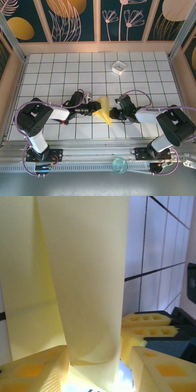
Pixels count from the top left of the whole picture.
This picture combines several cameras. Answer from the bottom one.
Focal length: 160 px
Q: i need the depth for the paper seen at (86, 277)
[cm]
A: approx. 8.2 cm
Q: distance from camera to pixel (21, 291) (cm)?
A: approx. 8.3 cm
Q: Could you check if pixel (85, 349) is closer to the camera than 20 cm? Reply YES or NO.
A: YES
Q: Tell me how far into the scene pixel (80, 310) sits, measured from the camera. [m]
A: approx. 0.088 m
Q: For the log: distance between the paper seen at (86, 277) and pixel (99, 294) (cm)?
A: approx. 1.2 cm
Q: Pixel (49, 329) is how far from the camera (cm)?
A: approx. 10.2 cm
